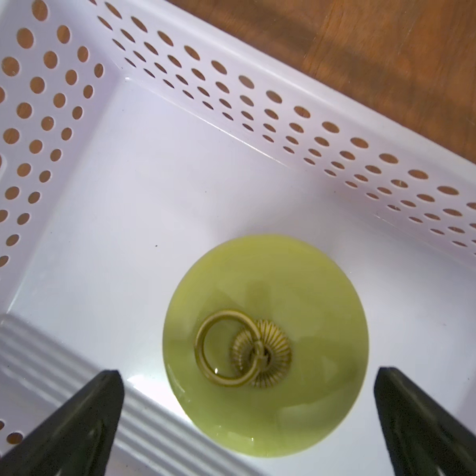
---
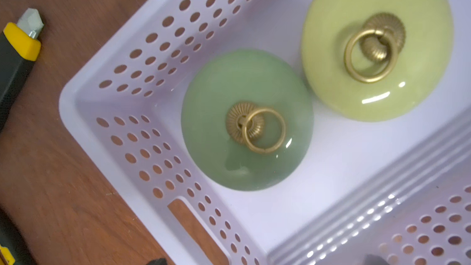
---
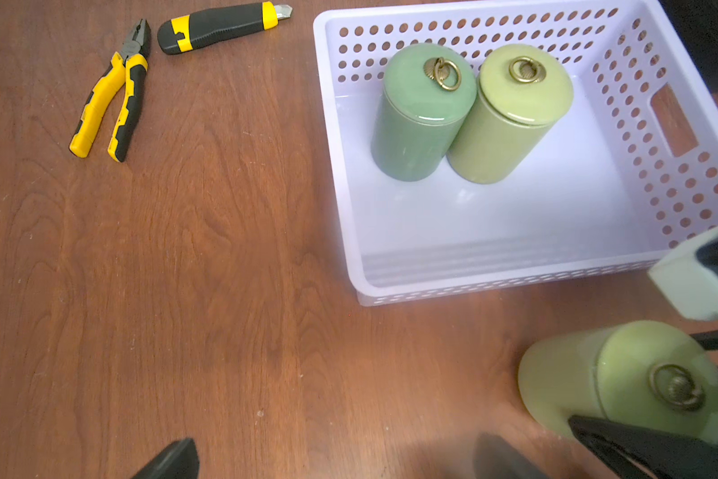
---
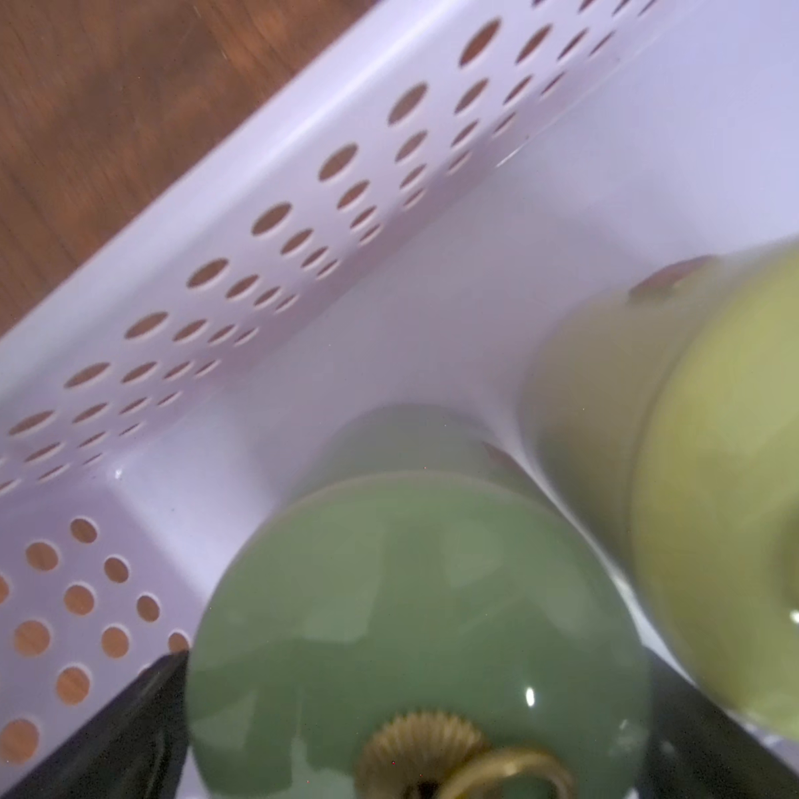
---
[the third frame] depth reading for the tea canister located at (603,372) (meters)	0.18
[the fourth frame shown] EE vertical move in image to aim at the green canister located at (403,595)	up
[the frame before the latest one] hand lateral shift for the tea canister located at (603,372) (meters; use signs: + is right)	+0.16
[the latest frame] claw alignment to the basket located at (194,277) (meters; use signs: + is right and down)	(-0.04, -0.07)
